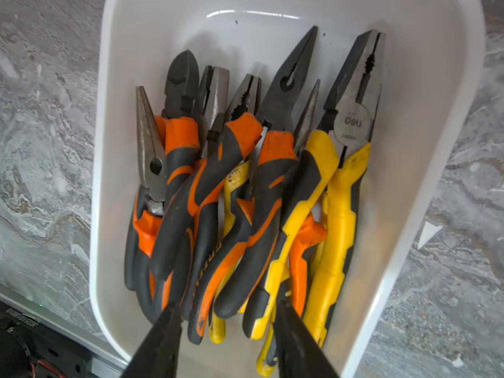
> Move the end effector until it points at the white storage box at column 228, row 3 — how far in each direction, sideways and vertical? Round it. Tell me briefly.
Just 0 in to the left and 4 in up.
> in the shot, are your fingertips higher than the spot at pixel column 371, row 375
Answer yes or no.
Yes.
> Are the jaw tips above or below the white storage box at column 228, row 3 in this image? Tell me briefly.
The jaw tips appear below the white storage box at column 228, row 3 in the image.
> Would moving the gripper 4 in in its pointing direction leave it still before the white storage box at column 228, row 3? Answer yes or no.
Yes.
